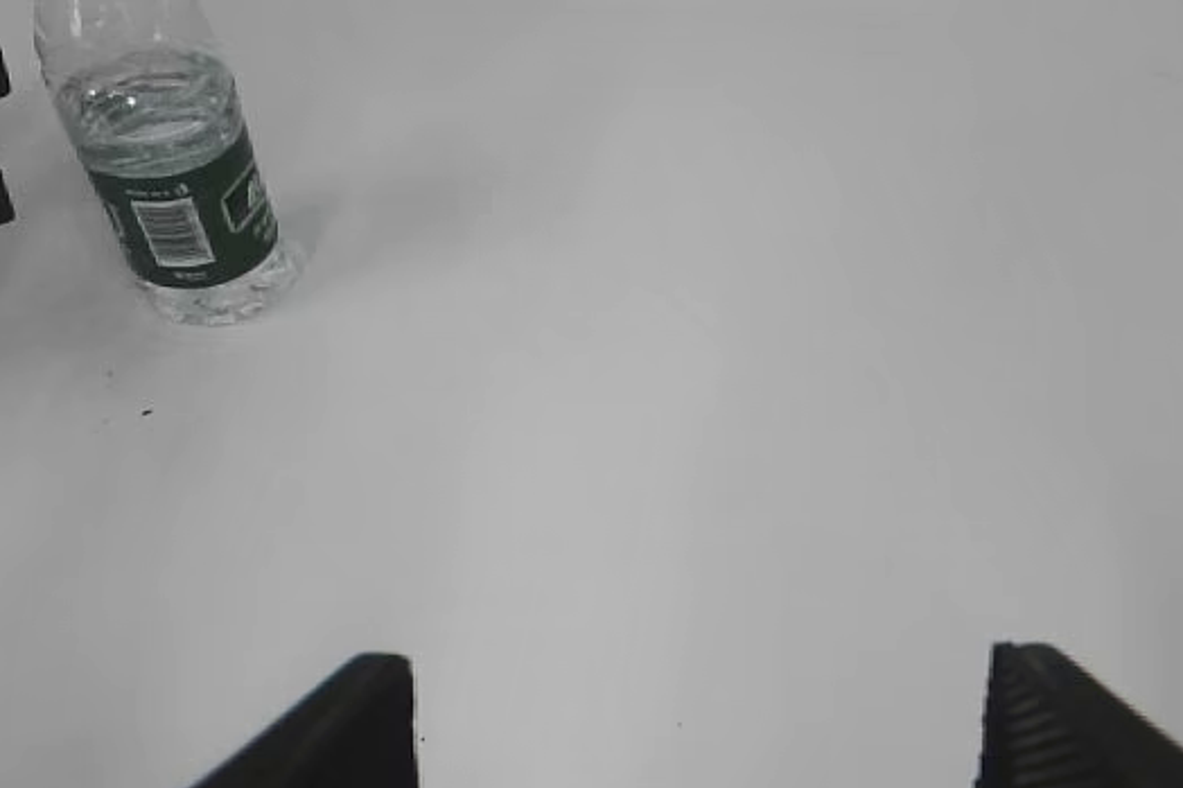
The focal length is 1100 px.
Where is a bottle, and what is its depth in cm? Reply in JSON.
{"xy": [138, 77], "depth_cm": 37.2}
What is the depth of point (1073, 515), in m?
0.43
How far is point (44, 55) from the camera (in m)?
0.37
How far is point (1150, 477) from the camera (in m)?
0.44
